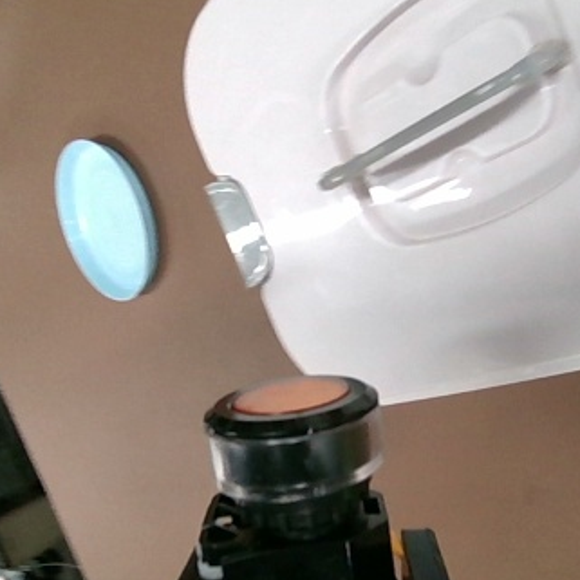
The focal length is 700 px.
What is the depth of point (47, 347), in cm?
105.4
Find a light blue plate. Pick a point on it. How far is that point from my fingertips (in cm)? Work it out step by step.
Where the fingertips would meet: at (319, 562), depth ≈ 16.4 cm
Light blue plate: at (102, 201), depth ≈ 79.2 cm
Ahead = object depth − fingertip depth = 79.2 − 16.4 = 62.8 cm
Right of the fingertips ≈ -28.8 cm
Down from the fingertips ≈ -18.1 cm
Straight-line distance = √(ahead² + right² + down²) = √(62.8² + (-28.8)² + (-18.1)²) = 71.4 cm
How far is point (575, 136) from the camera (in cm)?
26.1
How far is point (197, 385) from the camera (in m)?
0.80
